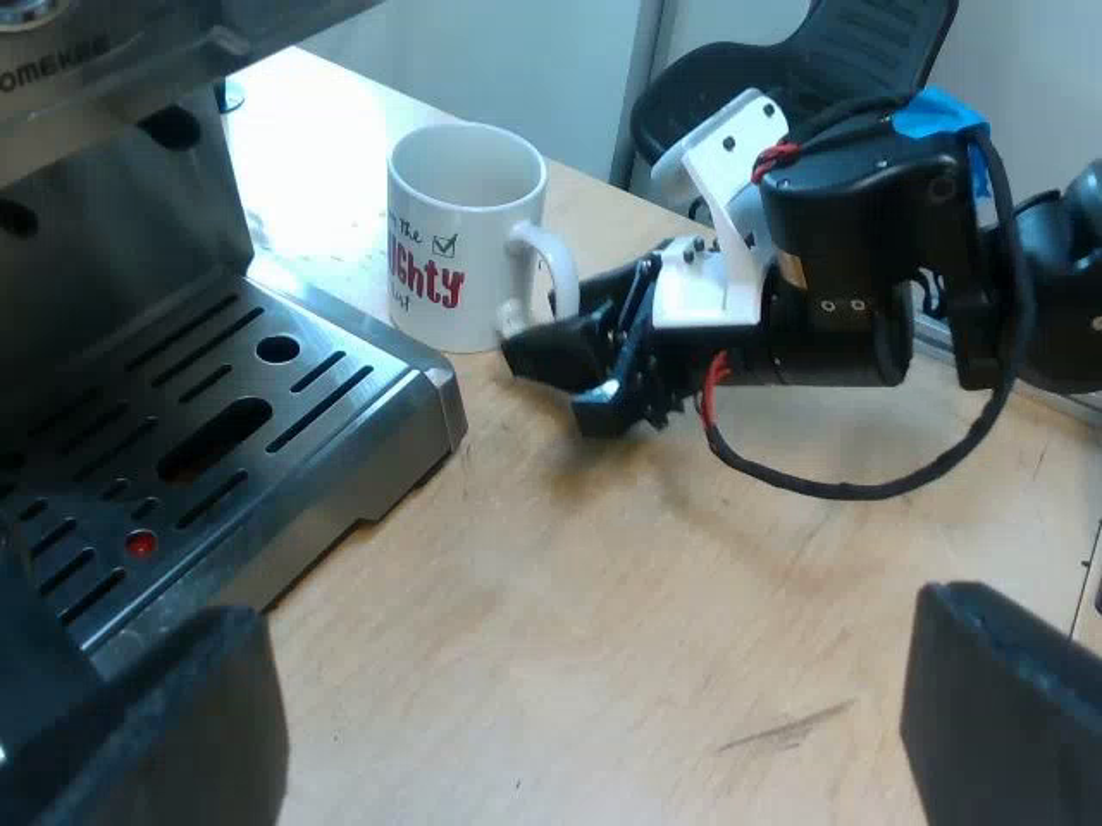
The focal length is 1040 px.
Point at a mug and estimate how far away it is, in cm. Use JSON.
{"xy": [451, 233], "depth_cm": 50.7}
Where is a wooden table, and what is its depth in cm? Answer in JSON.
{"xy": [655, 637], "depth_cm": 45.3}
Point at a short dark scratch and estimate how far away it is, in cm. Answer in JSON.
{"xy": [784, 730], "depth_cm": 43.0}
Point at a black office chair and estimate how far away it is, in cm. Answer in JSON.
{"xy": [698, 86], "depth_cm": 131.0}
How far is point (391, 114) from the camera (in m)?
0.73
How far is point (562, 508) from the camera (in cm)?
49.8
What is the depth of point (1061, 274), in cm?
35.9
